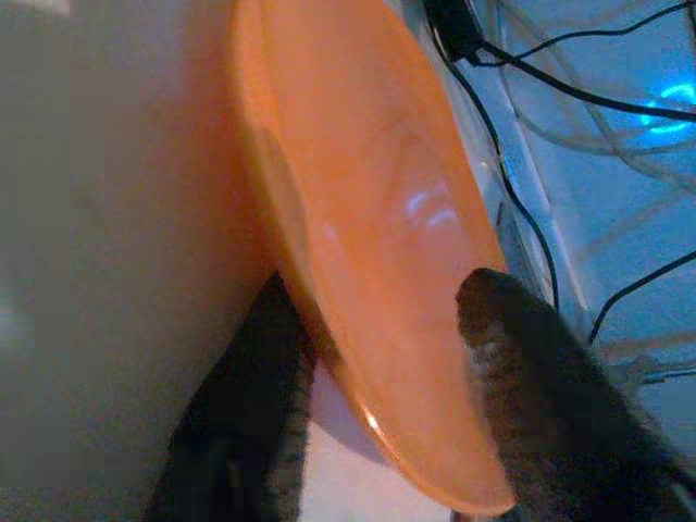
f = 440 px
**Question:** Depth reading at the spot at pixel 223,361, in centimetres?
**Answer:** about 6.6 cm

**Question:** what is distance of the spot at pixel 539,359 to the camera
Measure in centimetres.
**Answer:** about 6.9 cm

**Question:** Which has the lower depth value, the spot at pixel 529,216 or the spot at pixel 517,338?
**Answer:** the spot at pixel 517,338

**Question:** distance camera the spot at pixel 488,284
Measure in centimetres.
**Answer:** about 9.1 cm

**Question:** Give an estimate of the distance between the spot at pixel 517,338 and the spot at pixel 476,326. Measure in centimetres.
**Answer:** about 1.7 cm

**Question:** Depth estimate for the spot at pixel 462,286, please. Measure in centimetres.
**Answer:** about 10.1 cm

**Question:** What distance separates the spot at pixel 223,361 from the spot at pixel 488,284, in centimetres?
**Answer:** about 5.5 cm

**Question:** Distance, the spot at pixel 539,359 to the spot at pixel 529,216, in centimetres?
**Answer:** about 47.2 cm

